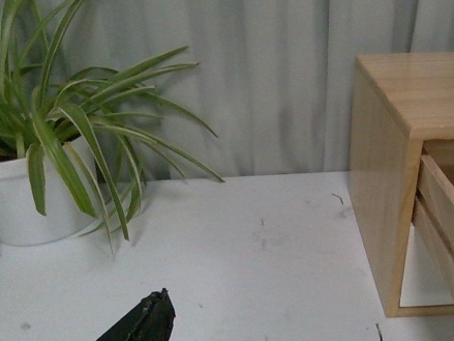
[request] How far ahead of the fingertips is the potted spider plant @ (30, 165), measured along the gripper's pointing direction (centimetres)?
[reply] 29.0
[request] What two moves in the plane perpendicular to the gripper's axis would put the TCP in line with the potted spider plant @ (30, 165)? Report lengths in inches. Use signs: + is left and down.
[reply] 10.4, 4.2
